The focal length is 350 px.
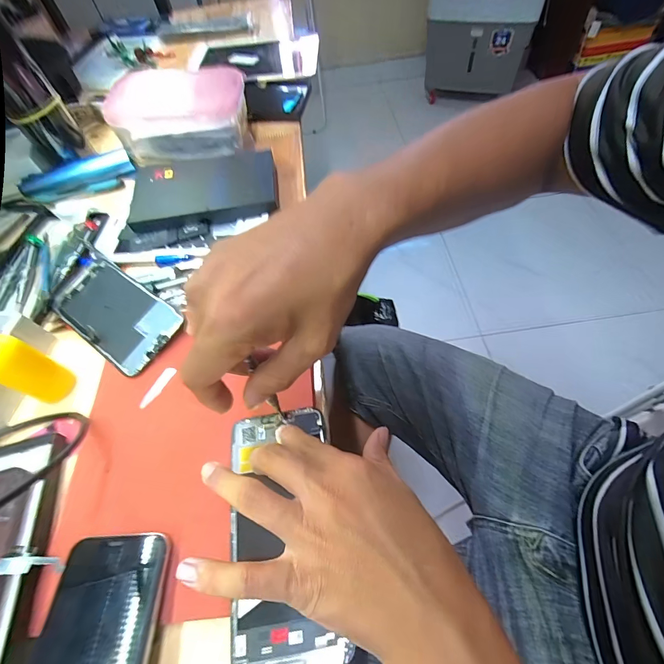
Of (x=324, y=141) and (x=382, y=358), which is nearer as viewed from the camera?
(x=382, y=358)

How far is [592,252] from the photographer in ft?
3.35

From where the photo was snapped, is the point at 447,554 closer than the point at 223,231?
Yes

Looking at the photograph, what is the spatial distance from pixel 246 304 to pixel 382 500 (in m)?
0.12

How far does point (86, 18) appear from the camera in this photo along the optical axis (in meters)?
1.18

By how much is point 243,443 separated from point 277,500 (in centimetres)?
9.0

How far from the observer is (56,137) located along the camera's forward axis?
1.536 ft

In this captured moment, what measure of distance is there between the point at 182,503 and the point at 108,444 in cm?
8.6

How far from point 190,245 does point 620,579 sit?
494 mm

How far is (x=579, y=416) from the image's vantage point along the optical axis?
0.43 meters

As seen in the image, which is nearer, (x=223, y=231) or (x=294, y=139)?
(x=223, y=231)

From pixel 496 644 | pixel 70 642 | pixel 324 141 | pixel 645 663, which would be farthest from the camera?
pixel 324 141

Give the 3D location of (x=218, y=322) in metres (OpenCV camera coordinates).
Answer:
(-0.051, -0.004, 0.156)

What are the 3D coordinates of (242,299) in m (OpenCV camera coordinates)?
(-0.041, -0.015, 0.157)

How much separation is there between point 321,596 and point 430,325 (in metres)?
1.01

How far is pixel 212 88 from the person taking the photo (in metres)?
0.46

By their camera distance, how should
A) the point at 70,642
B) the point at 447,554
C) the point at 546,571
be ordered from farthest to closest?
the point at 546,571 > the point at 70,642 > the point at 447,554

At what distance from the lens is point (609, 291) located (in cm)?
107.5

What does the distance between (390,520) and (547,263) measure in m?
1.14

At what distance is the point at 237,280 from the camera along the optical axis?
0.530ft

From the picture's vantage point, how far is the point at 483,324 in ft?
3.63

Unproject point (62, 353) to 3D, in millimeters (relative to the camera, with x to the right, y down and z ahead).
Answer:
(-267, 21, 343)

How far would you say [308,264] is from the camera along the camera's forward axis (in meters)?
0.17
